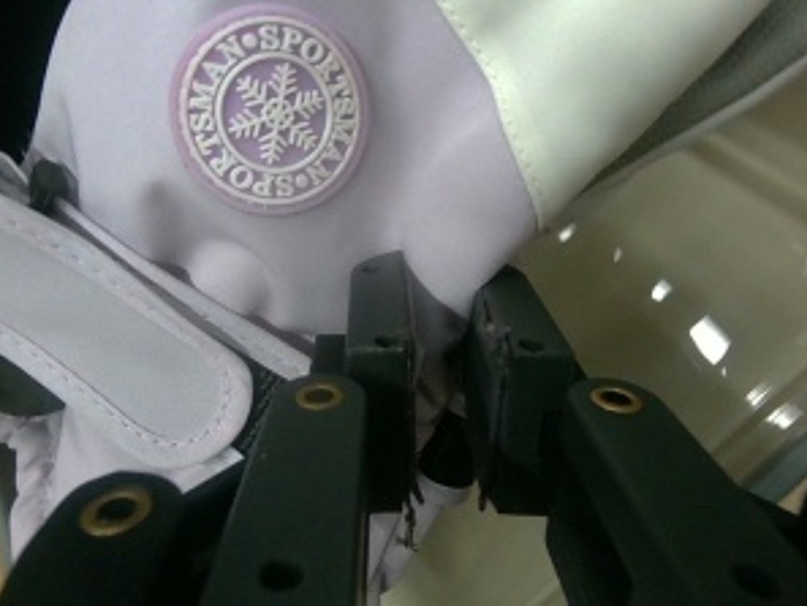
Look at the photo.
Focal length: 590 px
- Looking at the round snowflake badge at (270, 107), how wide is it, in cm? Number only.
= 2.6
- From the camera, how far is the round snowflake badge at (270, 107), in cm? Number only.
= 8.2
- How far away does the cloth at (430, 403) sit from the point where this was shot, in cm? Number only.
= 10.6
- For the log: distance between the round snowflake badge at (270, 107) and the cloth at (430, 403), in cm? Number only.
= 5.8
